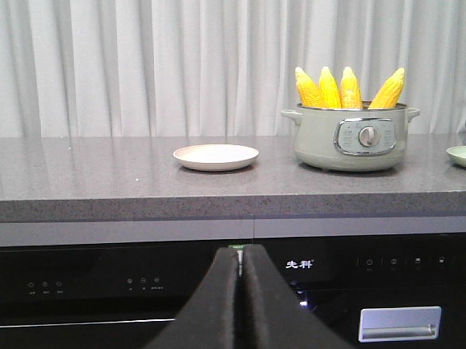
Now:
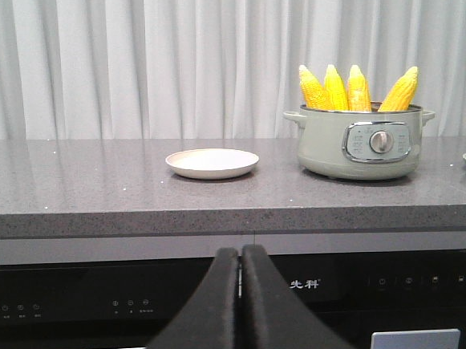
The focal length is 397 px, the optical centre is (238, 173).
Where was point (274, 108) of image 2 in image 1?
[274, 107]
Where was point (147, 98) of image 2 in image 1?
[155, 98]
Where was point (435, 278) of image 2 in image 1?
[418, 260]
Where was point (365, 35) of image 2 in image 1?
[359, 39]
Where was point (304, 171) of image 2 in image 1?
[300, 164]
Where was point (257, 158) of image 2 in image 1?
[256, 152]
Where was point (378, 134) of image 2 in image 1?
[366, 129]
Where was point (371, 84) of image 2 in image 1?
[365, 84]
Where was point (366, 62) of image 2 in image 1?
[360, 63]
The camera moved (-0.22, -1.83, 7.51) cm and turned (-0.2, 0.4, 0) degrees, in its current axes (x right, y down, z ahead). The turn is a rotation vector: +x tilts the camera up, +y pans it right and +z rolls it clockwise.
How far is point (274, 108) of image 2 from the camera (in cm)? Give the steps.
Same point in image 1: (274, 107)
Lens distortion: small
Without the rotation = (274, 107) rotated by (0.2, -0.4, 0) degrees = (271, 106)
Shift in x = 271 - 274 = -3 px, too small to triangulate
Depth by eye ≈ 121.4 cm
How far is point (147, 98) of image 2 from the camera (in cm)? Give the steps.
Same point in image 1: (155, 98)
Lens distortion: small
Without the rotation = (155, 98) rotated by (0.2, -0.4, 0) degrees = (152, 96)
Shift in x = 152 - 147 = 5 px, too small to triangulate
Depth by eye ≈ 118.9 cm
